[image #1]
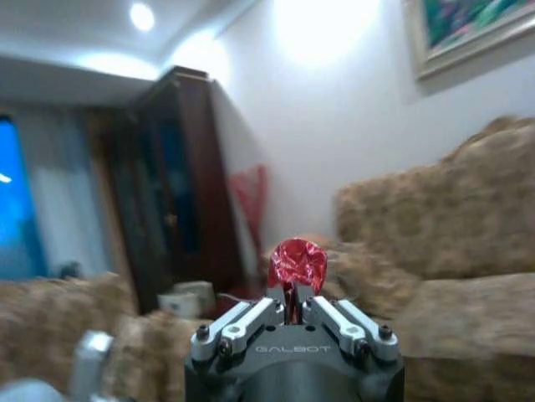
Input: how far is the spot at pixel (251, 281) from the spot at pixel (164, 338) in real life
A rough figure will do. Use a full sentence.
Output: In the real scene, the spot at pixel (164, 338) and the spot at pixel (251, 281) are separated by 1.3 metres, point to point.
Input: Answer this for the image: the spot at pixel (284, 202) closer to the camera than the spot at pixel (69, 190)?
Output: Yes
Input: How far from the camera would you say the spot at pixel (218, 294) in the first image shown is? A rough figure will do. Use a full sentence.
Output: The distance between the lens and the spot at pixel (218, 294) in the first image shown is 2.6 metres.
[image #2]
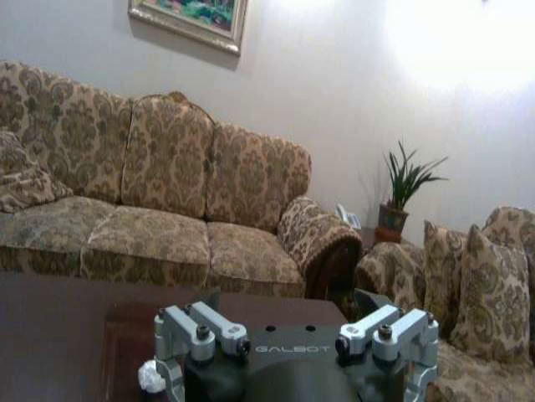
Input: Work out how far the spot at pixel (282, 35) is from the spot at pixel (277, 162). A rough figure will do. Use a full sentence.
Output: A string stretched from the spot at pixel (282, 35) to the spot at pixel (277, 162) would measure 0.8 metres.
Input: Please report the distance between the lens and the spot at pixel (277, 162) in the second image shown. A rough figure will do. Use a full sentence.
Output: The range from the camera to the spot at pixel (277, 162) in the second image shown is 2.0 metres.
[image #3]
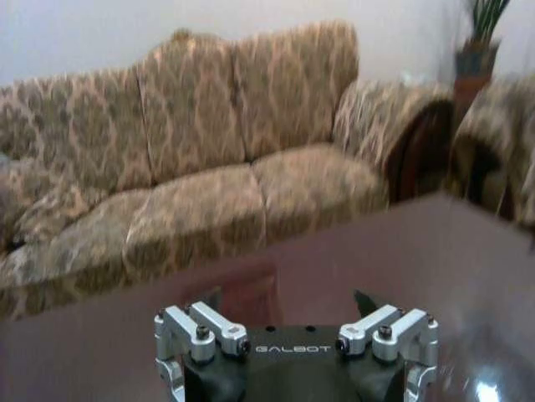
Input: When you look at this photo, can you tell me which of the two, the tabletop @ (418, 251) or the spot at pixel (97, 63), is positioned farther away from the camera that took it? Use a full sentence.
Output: Between the tabletop @ (418, 251) and the spot at pixel (97, 63), the more distant from the lens is the spot at pixel (97, 63).
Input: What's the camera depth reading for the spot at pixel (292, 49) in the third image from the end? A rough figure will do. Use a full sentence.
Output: The spot at pixel (292, 49) in the third image from the end has a depth from the camera of 2.3 metres.
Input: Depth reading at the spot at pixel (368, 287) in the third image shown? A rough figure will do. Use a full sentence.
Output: The spot at pixel (368, 287) in the third image shown has a depth from the camera of 0.6 metres.
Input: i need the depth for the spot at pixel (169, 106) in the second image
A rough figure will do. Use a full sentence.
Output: The camera is separated from the spot at pixel (169, 106) in the second image by 1.8 metres.
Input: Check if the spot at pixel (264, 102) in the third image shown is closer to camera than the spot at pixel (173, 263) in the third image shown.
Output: No
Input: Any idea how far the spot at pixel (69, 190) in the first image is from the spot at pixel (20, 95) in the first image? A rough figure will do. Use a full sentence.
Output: The distance from the spot at pixel (69, 190) in the first image to the spot at pixel (20, 95) in the first image is 0.8 metres.
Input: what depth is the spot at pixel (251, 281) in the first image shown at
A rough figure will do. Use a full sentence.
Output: The spot at pixel (251, 281) in the first image shown lies at roughly 2.5 metres from the camera.
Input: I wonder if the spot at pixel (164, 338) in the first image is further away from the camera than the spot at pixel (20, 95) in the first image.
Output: No
